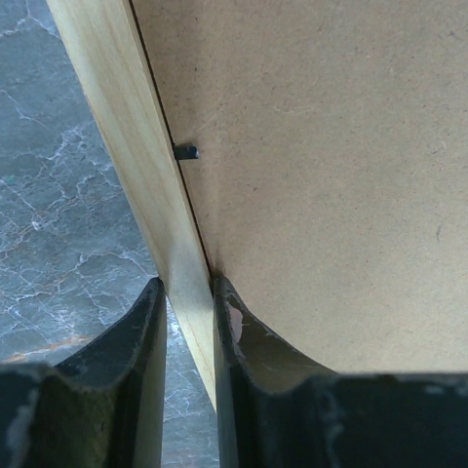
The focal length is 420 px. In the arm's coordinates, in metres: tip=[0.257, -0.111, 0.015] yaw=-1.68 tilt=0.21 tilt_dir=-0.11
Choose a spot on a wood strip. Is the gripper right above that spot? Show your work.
Wood strip: at (96, 21)
Spot straight below the gripper: (190, 274)
Error right in the picture ≈ -0.021 m
Error up in the picture ≈ 0.087 m
Picture right, in the arm's axes = (cos(yaw), sin(yaw)) = (cos(-1.68), sin(-1.68)) = (-0.109, -0.994)
Picture up, in the arm's axes = (-sin(yaw), cos(yaw)) = (0.994, -0.109)
Move = error right × picture right + error up × picture up = -0.021 × (-0.109, -0.994) + 0.087 × (0.994, -0.109) = (0.089, 0.011) m
Goal = tip + move = (0.257, -0.111) + (0.089, 0.011) = (0.346, -0.100) m
Length of the move = √(0.089² + 0.011²) = 0.090 m
Lined up (within 0.02 m)? 0.090 ≥ 0.02, so no
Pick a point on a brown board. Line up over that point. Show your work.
Brown board: at (391, 121)
Spot straight below the gripper: (190, 274)
Error right in the picture ≈ 0.056 m
Error up in the picture ≈ 0.060 m
Picture right, in the arm's axes = (cos(yaw), sin(yaw)) = (cos(-1.68), sin(-1.68)) = (-0.109, -0.994)
Picture up, in the arm's axes = (-sin(yaw), cos(yaw)) = (0.994, -0.109)
Move = error right × picture right + error up × picture up = 0.056 × (-0.109, -0.994) + 0.060 × (0.994, -0.109) = (0.054, -0.062) m
Goal = tip + move = (0.257, -0.111) + (0.054, -0.062) = (0.311, -0.173) m
Length of the move = √(0.054² + (-0.062)²) = 0.082 m
Lined up already (within 0.02 m)? 0.082 ≥ 0.02, so no
